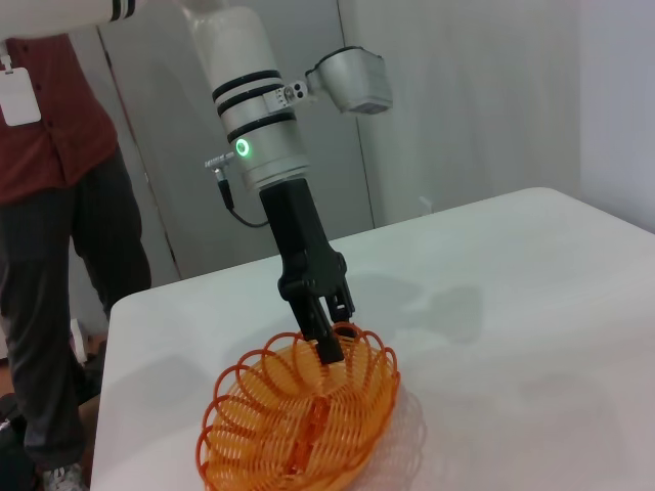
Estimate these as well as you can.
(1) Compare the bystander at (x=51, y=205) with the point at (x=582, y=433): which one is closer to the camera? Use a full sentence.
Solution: Of the bystander at (x=51, y=205) and the point at (x=582, y=433), nearest the camera position is the point at (x=582, y=433).
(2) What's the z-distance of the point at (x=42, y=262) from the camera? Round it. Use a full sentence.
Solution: The estimated depth of the point at (x=42, y=262) from the camera is 127 centimeters.
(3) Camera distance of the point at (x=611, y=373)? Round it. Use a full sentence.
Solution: From the viewpoint of this photo, the point at (x=611, y=373) is 50 centimeters away.
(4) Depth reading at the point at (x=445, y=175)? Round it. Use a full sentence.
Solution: The camera is separated from the point at (x=445, y=175) by 157 centimeters.
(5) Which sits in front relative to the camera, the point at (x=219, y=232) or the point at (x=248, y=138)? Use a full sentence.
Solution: Of the point at (x=219, y=232) and the point at (x=248, y=138), the one in front from the camera's view is the point at (x=248, y=138).
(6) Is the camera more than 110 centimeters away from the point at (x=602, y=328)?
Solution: nope
